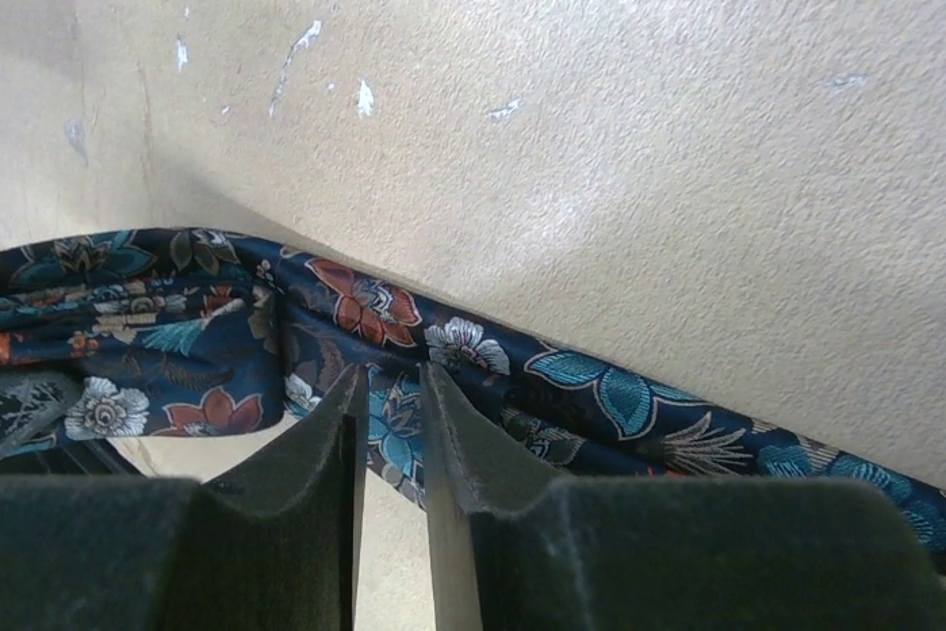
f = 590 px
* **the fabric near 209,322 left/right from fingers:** Left by 2.0 in
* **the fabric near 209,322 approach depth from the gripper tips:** 0.7 in
